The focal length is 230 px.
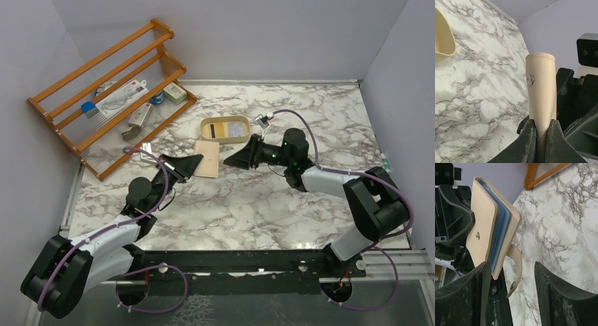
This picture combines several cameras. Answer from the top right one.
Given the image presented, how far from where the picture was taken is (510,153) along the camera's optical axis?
9.0 cm

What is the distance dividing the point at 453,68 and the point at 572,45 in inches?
21.10

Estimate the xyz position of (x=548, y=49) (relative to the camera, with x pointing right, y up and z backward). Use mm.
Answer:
(130, 125, -916)

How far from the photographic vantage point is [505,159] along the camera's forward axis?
3.29 inches

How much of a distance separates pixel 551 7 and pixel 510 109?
53.5 centimetres

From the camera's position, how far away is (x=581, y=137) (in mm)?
228

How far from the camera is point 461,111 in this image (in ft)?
1.396

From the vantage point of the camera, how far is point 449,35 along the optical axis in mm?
430

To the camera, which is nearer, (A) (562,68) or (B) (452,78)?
(A) (562,68)

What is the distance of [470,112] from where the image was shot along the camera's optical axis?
445 mm

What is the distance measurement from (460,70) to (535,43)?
1.704 ft

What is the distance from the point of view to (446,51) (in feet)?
1.392

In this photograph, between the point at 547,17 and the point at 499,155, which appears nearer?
the point at 499,155

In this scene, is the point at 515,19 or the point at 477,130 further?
the point at 515,19

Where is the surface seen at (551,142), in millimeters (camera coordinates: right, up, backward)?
(16, -27, -99)

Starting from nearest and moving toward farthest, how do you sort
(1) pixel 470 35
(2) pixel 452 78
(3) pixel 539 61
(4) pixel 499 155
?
(4) pixel 499 155 → (3) pixel 539 61 → (2) pixel 452 78 → (1) pixel 470 35

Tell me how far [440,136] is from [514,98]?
287 mm

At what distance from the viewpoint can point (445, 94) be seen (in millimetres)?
410

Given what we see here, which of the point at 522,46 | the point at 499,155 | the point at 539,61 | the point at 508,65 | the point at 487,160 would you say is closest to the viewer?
the point at 499,155

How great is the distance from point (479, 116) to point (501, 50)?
0.289 meters

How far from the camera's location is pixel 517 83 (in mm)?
691

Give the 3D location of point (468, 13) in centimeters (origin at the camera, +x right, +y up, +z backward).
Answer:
(-11.8, 17.2, -62.5)

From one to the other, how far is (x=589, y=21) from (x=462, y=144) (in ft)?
2.216
